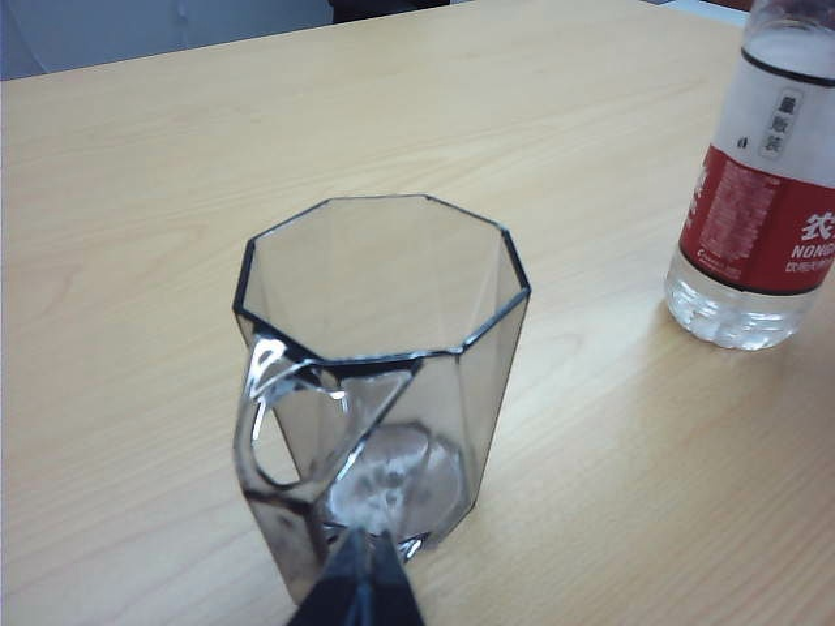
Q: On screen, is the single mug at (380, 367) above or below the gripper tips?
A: Above
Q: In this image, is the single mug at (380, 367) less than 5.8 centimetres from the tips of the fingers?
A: Yes
